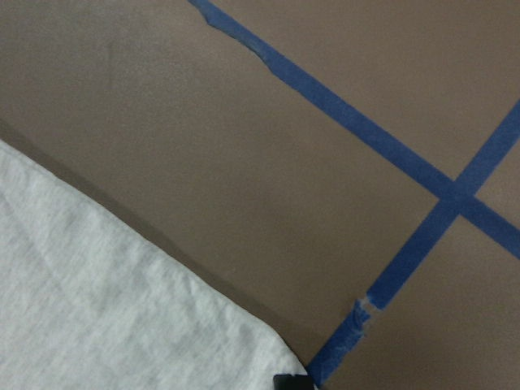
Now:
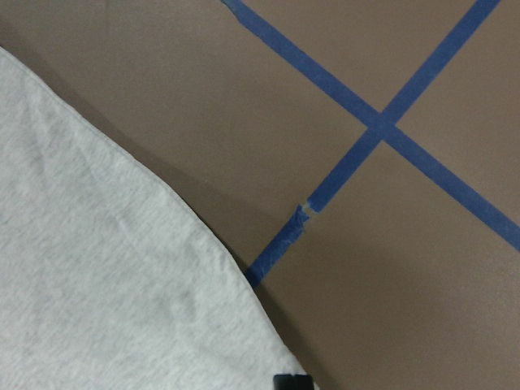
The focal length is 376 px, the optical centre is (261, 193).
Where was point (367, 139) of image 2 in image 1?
[440, 214]
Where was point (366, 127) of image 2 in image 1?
[437, 199]
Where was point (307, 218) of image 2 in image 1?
[367, 317]
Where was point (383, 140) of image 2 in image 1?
[460, 215]
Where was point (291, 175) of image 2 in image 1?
[344, 261]
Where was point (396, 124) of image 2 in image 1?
[475, 195]
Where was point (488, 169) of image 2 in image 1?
out of view
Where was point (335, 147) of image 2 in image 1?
[398, 224]
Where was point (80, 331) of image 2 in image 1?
out of view
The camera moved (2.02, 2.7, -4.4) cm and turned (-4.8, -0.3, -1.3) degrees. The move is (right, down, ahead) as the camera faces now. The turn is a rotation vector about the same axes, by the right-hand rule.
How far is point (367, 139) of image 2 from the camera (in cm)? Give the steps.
Same point in image 1: (440, 214)
Lens distortion: small
Without the rotation = (440, 214) rotated by (4.8, 0.3, 1.3) degrees = (442, 187)
Shift in x = 442 - 367 = 75 px
Pixels from centre = 442 - 261 = 181 px
Depth = (focal length * move right - pixels from centre * move ahead) / shift = (376 * 2.02 - 181 * (-4.4)) / 75 = (759.52 - (-796.4)) / 75 = 1555.92 / 75 = 20.7 cm
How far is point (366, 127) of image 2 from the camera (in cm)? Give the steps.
Same point in image 1: (437, 199)
Lens distortion: small
Without the rotation = (437, 199) rotated by (4.8, 0.3, 1.3) degrees = (440, 171)
Shift in x = 440 - 366 = 74 px
Pixels from centre = 440 - 261 = 179 px
Depth = (focal length * move right - pixels from centre * move ahead) / shift = (376 * 2.02 - 179 * (-4.4)) / 74 = (759.52 - (-787.6)) / 74 = 1547.12 / 74 = 20.9 cm
